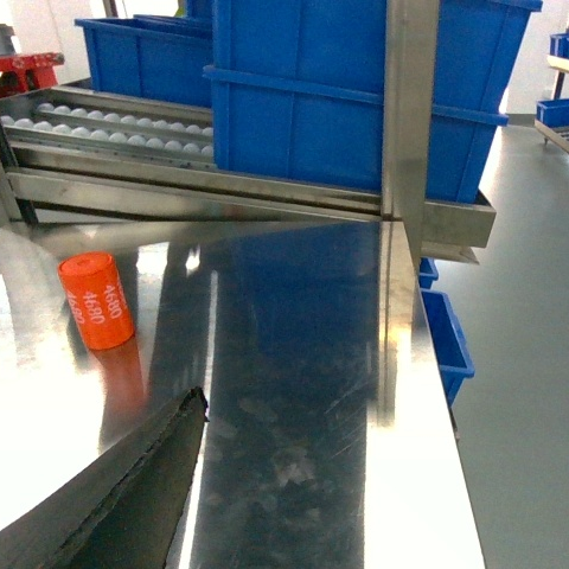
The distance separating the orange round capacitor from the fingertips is 40.0 cm.
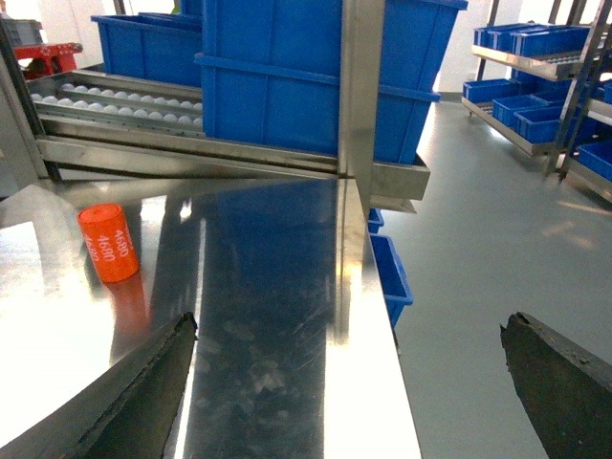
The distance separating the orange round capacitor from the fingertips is 40.1 cm.
